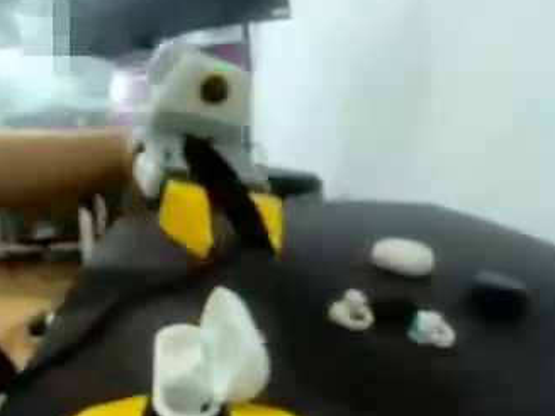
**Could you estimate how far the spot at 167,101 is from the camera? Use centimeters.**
The camera is 24.8 centimeters from the spot at 167,101.

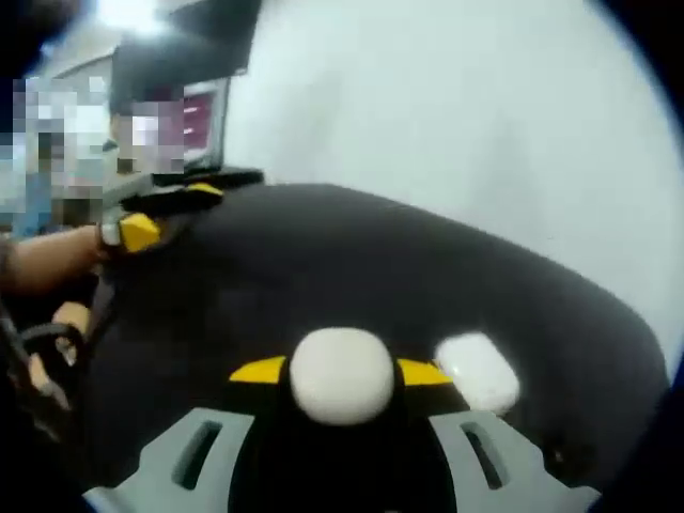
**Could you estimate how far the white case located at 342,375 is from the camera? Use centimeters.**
The camera is 8.2 centimeters from the white case located at 342,375.

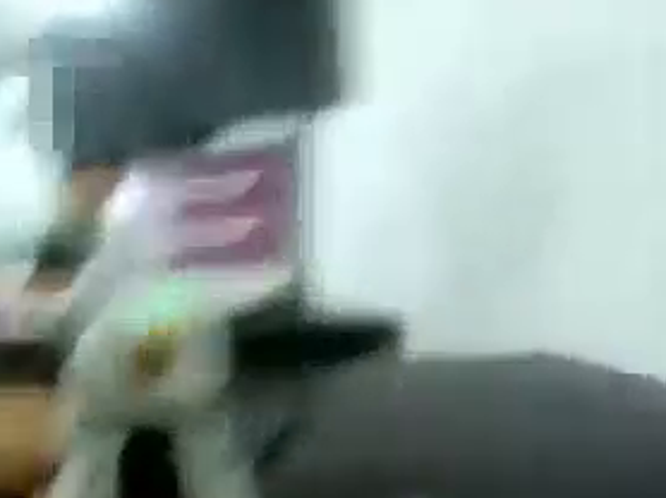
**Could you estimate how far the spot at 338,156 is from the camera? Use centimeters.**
The camera is 158.5 centimeters from the spot at 338,156.

